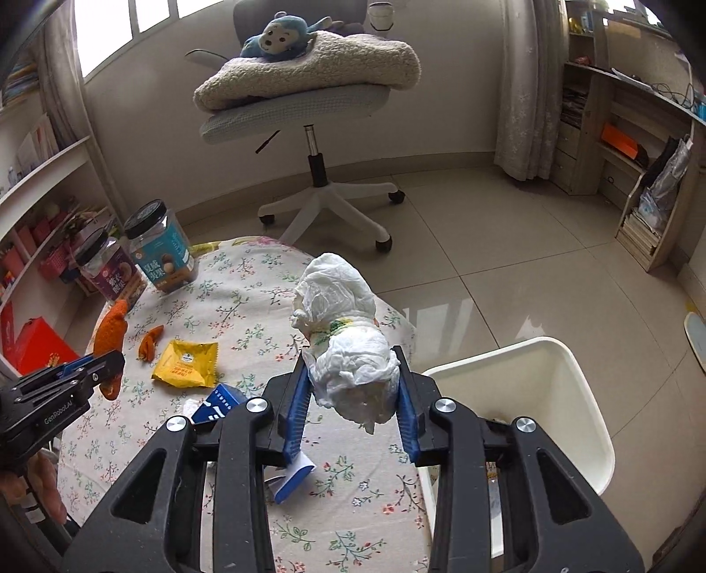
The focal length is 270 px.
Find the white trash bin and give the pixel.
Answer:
(587, 404)

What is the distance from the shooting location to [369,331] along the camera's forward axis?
106mm

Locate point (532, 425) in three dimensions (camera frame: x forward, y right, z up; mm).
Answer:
(60, 53, -41)

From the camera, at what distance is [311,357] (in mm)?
105

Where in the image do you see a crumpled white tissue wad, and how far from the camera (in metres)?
[344, 335], 0.101 metres

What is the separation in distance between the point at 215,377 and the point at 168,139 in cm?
124.6

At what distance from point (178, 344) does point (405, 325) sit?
0.339 metres

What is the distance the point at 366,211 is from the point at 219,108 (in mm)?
665

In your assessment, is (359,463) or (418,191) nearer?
(359,463)

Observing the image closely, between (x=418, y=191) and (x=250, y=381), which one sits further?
(x=418, y=191)

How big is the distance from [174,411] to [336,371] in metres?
0.323

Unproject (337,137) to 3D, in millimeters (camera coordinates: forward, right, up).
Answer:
(1122, -71, 695)

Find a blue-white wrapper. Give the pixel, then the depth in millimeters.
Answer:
[220, 402], 240 millimeters

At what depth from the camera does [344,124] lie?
1.079m

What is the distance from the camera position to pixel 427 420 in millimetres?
72

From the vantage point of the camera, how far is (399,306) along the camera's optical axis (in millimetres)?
689

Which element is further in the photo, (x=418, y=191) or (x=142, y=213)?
(x=418, y=191)

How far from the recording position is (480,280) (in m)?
0.715

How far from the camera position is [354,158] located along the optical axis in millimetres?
1209

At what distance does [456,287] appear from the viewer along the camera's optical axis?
2.326 ft
